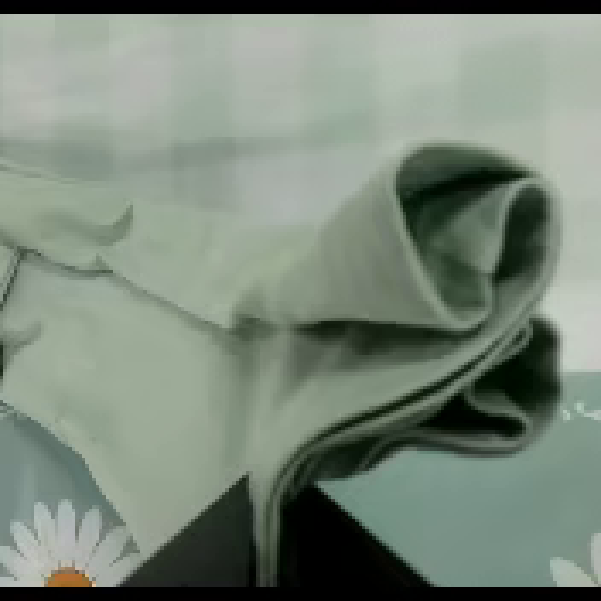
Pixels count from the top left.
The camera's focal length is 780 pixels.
[request] Looking at this photo, what's the depth of point column 517, row 35? Use a full sentence.
[reply] The distance between the lens and point column 517, row 35 is 376 millimeters.
[request] If I drew a straight line from point column 319, row 107 to point column 148, row 93, how long would it be? Use a full sentence.
[reply] distance from point column 319, row 107 to point column 148, row 93 is roughly 103 millimeters
[request] Estimate the camera's range to point column 257, row 73. Use a full sentence.
[reply] Relative to the camera, point column 257, row 73 sits at a depth of 422 millimeters.
[request] How much further from the camera does point column 148, row 93 appear to be than point column 571, row 281? Use a full sentence.
[reply] The camera's distance to point column 148, row 93 is greater than its distance to point column 571, row 281 by 80 millimeters.
[request] Order point column 100, row 141 and point column 476, row 510 by distance to the camera: which is closest? Use a full sentence.
[reply] Of point column 100, row 141 and point column 476, row 510, nearest the camera position is point column 476, row 510.
[request] What depth does the camera see point column 319, row 107 at? Use a full sentence.
[reply] Relative to the camera, point column 319, row 107 sits at a depth of 410 millimeters.
